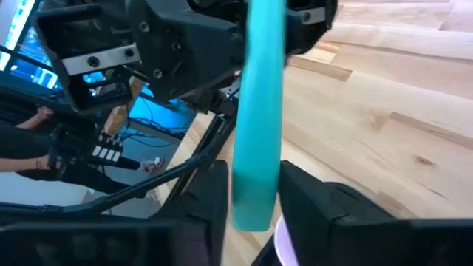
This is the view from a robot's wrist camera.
the teal handle at (254, 196) from gripper fingertips (inches) = 0.5
